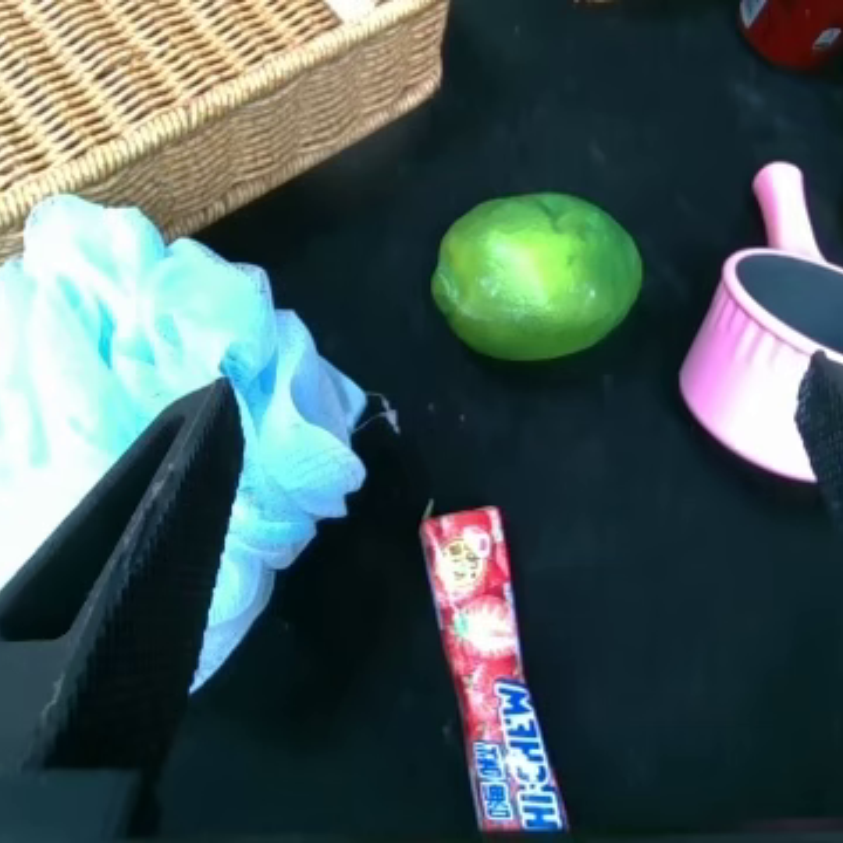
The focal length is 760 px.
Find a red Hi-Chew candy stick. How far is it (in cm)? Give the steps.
Location: (516, 797)
Endpoints: (455, 682), (521, 668)
Size in the image = √((521 - 455)² + (682 - 668)²) = 67 px
Physical size ≈ 2.4 cm
Depth = focal length · physical size / size in the image = 760 · 2.4 / 67 = 27.2 cm
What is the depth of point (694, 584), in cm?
29.9
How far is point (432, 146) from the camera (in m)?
0.344
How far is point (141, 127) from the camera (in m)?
0.253
